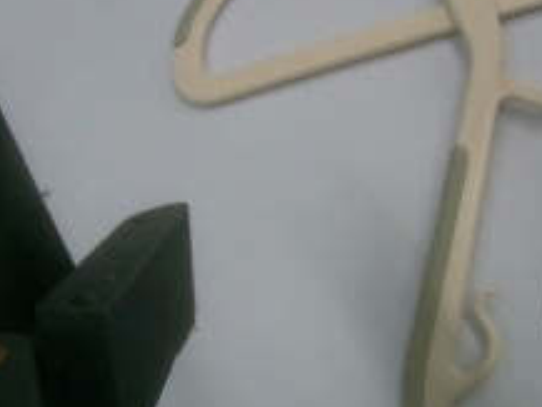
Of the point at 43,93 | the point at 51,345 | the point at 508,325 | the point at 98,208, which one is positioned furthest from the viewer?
the point at 43,93

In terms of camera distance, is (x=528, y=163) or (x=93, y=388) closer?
(x=93, y=388)

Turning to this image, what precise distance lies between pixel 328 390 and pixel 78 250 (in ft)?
0.319

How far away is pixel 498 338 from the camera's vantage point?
0.485 ft

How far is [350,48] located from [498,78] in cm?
5.3

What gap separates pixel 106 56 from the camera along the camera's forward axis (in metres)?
0.224

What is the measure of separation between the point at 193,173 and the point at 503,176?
0.104m

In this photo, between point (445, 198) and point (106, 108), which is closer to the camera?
point (445, 198)

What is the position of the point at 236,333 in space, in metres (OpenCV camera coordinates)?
(-0.010, 0.040, 0.168)

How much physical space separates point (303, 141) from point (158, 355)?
0.117 metres

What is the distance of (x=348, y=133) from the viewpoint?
0.185 m

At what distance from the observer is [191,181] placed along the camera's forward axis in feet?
0.631

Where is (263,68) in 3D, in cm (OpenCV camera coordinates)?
(-0.2, -5.0, 20.1)

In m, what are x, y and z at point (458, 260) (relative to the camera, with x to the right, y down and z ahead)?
(0.056, 0.017, 0.158)

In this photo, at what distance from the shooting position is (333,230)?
0.173 metres

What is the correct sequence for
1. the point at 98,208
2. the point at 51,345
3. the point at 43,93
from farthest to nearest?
the point at 43,93 > the point at 98,208 > the point at 51,345

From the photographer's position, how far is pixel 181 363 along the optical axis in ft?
0.554

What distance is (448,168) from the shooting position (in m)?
0.170

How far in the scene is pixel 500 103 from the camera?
17.5 centimetres

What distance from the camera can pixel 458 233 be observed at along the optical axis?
6.34 inches

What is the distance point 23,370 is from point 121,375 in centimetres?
1.1

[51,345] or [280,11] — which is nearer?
[51,345]

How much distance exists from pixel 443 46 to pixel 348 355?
113 mm
